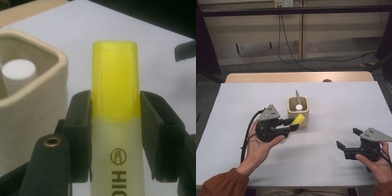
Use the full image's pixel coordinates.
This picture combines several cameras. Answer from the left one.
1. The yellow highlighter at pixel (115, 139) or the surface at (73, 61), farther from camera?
surface at (73, 61)
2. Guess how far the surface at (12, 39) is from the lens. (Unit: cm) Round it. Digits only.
19
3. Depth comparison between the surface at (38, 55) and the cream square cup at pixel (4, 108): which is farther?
surface at (38, 55)
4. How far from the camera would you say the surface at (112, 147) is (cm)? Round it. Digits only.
8
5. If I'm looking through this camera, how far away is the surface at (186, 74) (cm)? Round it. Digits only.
37
